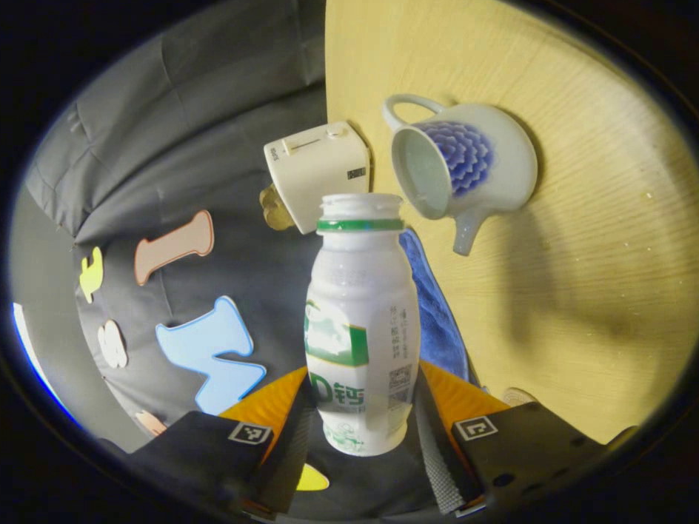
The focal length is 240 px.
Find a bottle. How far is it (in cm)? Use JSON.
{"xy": [360, 315], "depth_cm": 8.6}
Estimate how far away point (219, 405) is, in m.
0.440
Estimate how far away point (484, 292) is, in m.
0.244
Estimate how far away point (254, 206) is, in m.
0.506
